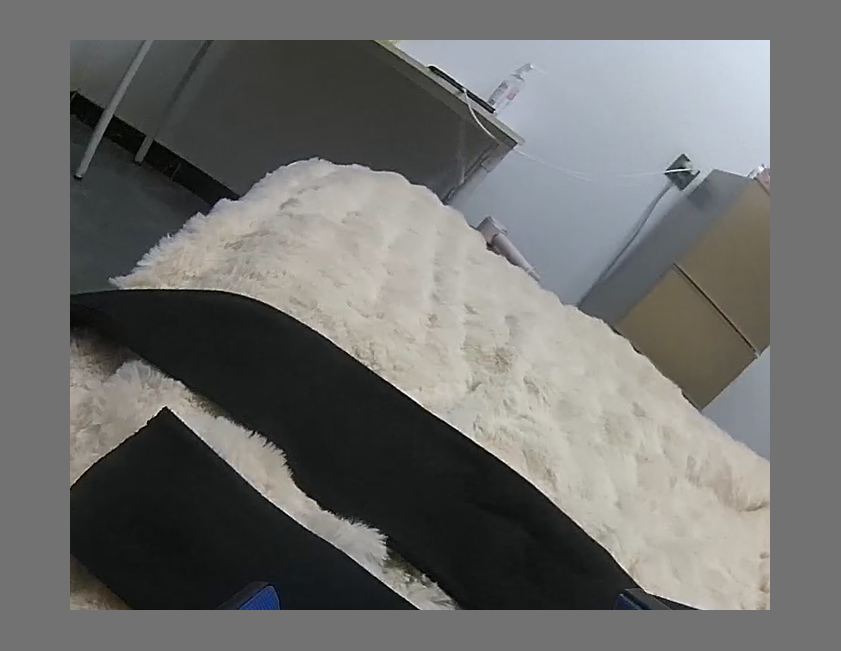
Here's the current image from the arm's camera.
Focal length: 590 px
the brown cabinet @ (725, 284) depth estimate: 1.399 metres
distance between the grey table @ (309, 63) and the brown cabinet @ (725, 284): 1.328 metres
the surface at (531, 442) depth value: 0.478 metres
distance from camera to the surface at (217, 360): 0.292 metres
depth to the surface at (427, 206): 0.958 metres
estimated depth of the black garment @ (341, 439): 0.299 metres
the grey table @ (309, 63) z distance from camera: 1.651 metres
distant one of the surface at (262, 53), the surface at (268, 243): the surface at (262, 53)
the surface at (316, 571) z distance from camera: 0.214 metres
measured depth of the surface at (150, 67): 1.667 metres
